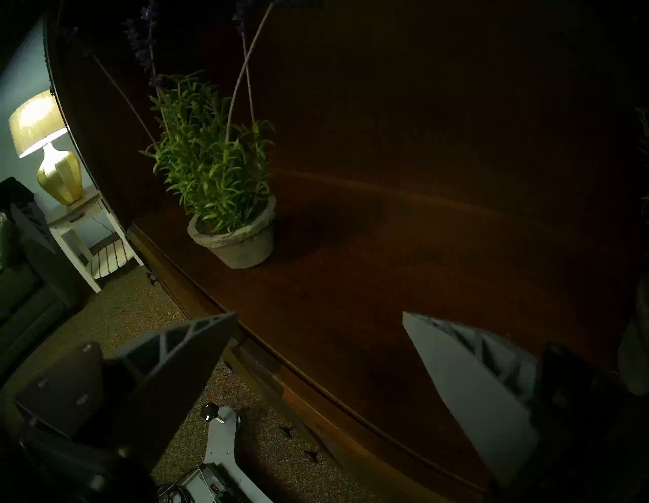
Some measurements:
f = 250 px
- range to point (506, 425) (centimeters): 5
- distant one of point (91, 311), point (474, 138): point (91, 311)
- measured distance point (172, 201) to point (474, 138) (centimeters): 54
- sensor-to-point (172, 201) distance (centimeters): 49
